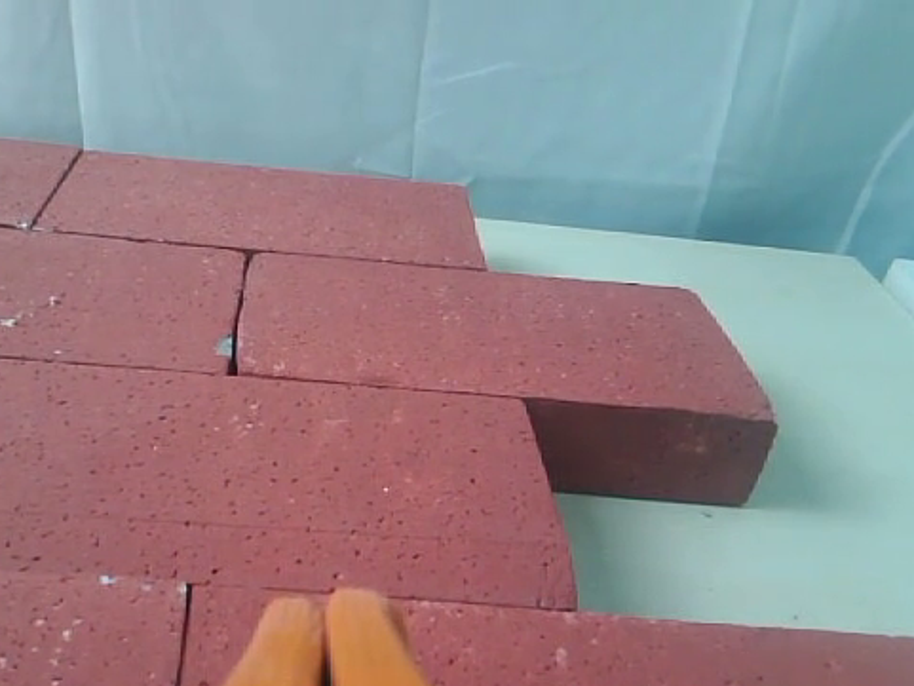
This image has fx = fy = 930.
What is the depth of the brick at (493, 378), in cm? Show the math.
True size ≈ 23.2 cm
Opposite edges: (238, 356), (768, 402)
Size in the image = √((768 - 238)² + (402 - 356)²) = 532 px
Distance from the camera = focal length × true size / size in the image = 930 × 23.2 / 532 = 40.6 cm
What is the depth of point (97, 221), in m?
0.501
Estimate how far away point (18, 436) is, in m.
0.345
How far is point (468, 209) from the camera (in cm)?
56.2
